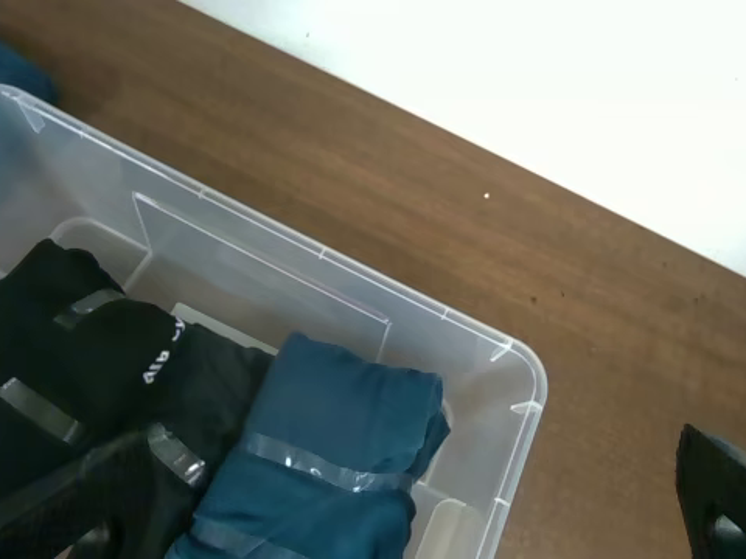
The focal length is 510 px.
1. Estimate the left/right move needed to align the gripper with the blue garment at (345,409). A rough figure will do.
Maybe 32 millimetres to the left.
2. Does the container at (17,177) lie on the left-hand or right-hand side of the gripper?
My answer: left.
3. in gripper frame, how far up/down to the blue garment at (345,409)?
Go 136 millimetres down.
